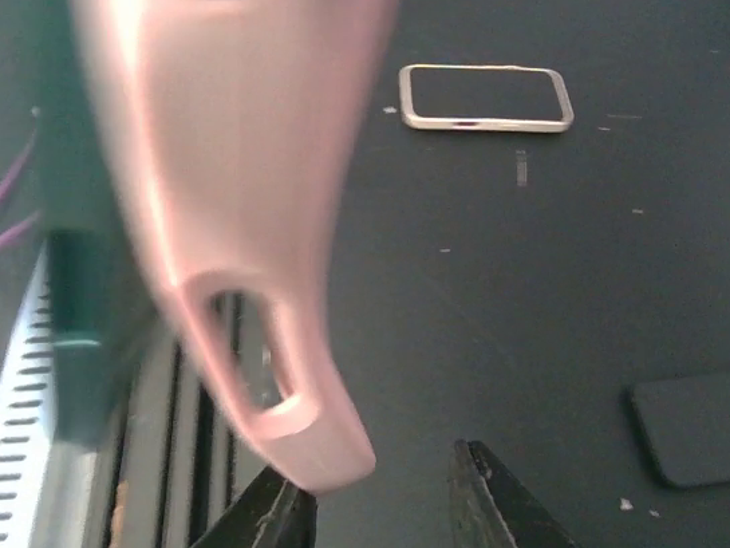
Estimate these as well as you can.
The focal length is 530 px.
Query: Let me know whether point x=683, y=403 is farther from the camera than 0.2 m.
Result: yes
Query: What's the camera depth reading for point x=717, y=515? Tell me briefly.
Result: 0.317 m, roughly.
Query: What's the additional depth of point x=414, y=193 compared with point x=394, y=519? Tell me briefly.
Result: Looks like 0.130 m.
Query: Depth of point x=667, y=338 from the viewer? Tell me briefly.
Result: 0.377 m from the camera.
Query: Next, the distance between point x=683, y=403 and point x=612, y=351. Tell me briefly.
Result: It's about 0.055 m.
